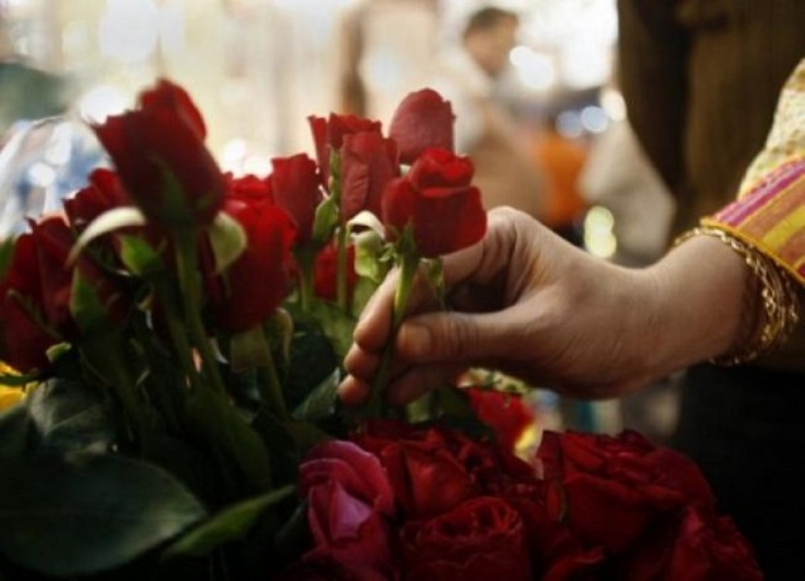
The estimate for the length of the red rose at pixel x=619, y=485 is 63 millimeters.
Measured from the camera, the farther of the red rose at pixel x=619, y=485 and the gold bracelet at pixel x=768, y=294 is the gold bracelet.
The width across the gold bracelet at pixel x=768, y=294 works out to 61 millimeters.
